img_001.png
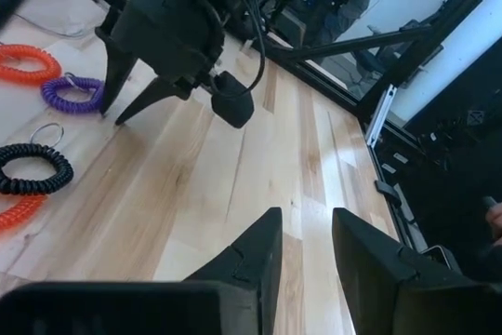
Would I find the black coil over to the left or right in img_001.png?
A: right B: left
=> B
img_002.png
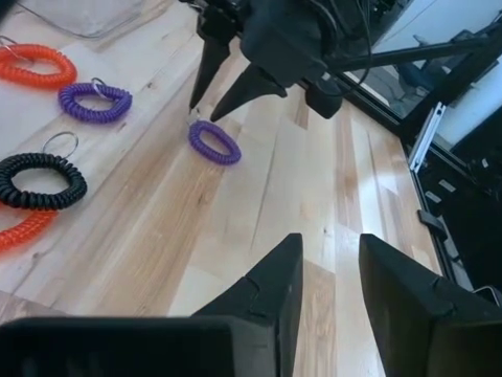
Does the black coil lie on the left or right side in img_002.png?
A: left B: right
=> A
